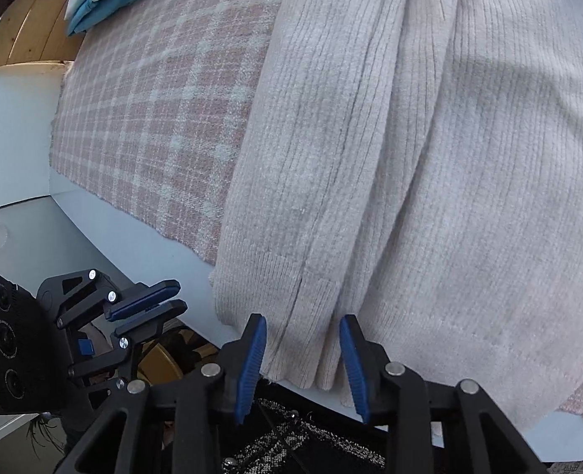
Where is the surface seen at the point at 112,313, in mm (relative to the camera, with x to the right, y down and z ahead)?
(-133, 53, 149)

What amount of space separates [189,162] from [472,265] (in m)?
0.200

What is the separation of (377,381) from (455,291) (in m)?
0.069

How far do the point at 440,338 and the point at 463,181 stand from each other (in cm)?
8.5

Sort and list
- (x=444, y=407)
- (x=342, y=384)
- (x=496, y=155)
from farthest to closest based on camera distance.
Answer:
1. (x=342, y=384)
2. (x=496, y=155)
3. (x=444, y=407)

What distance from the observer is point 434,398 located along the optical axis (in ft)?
0.210

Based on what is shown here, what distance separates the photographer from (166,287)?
16.2 centimetres

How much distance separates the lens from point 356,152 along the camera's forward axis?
111 mm

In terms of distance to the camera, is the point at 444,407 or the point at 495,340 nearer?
the point at 444,407

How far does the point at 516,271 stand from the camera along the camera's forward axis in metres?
0.092

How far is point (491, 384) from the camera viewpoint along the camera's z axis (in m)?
0.103

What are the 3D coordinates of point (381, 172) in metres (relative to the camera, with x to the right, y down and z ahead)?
(0.042, -0.030, 0.112)

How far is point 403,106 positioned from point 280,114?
0.062 meters

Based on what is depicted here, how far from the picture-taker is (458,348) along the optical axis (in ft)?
0.367

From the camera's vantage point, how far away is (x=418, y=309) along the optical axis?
0.120m

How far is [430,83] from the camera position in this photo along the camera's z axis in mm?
89

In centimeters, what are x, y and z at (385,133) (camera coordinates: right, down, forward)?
(4.3, -4.9, 10.6)

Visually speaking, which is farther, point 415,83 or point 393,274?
point 393,274

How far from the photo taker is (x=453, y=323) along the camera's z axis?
0.113m

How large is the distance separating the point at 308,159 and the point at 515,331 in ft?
0.489

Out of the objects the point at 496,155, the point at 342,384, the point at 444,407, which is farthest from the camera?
the point at 342,384

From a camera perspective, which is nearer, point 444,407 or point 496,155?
point 444,407

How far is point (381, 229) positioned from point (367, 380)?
0.227 feet
